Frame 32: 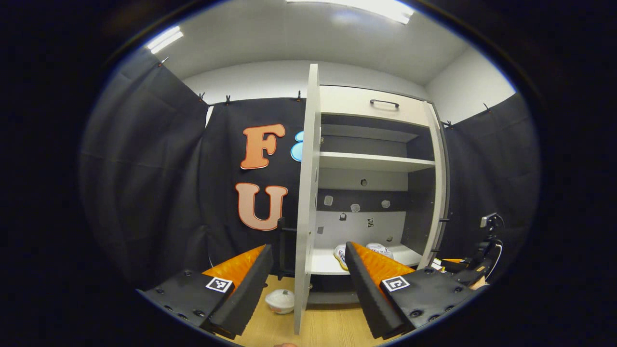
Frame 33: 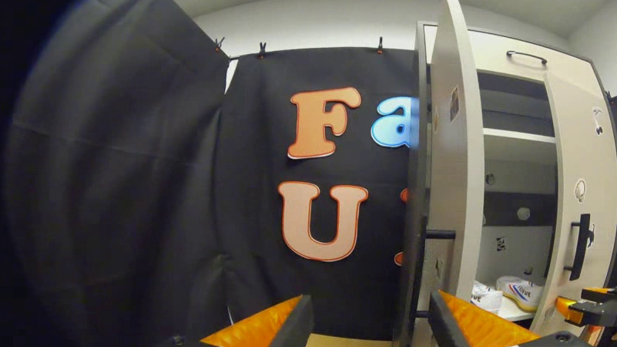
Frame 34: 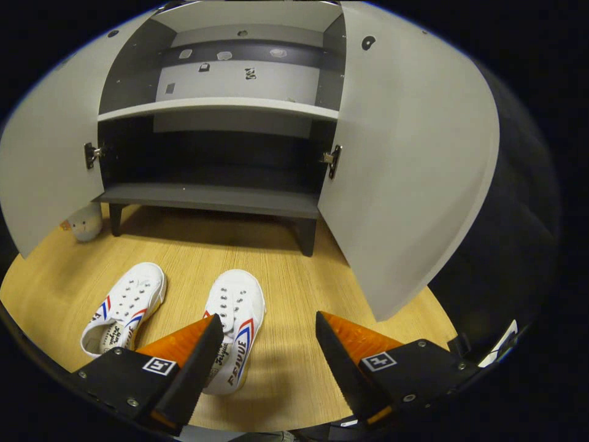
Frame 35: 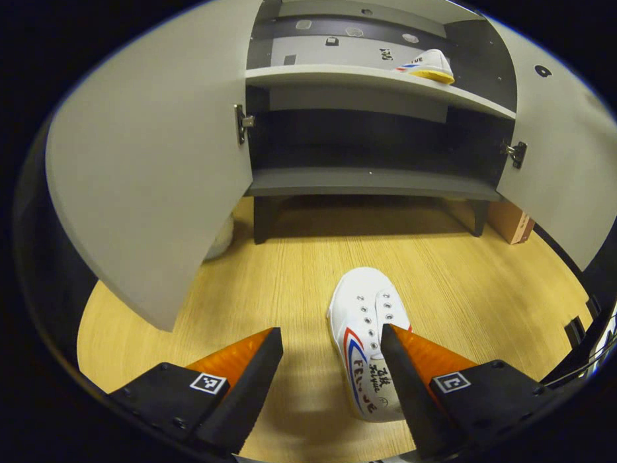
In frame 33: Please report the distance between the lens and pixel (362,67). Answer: Roughly 35.0 inches.
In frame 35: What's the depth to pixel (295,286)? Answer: Depth: 11.8 inches.
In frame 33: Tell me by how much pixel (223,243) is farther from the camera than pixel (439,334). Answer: Close to 30.6 inches.
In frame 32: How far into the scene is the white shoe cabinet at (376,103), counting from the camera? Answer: Its depth is about 19.5 inches.
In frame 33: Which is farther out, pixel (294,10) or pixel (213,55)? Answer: Pixel (294,10) lies farther out.
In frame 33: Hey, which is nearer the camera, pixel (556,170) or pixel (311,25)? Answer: Pixel (556,170), by the look of it.
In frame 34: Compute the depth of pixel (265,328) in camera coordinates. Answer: It's roughly 9.7 inches from the lens.
